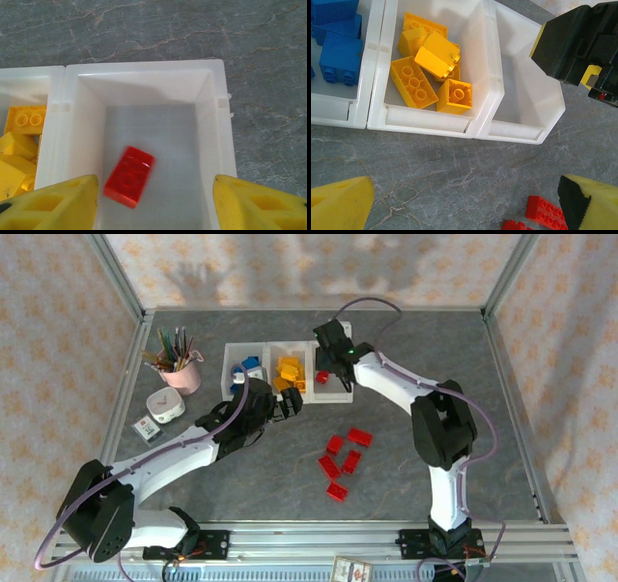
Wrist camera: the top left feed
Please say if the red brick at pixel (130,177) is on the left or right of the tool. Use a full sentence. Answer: The lateral correction needed for the red brick at pixel (130,177) is to the left.
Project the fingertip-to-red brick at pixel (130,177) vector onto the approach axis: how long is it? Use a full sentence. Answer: Moving straight along its axis, the tool tip reaches the level of the red brick at pixel (130,177) after 2 inches.
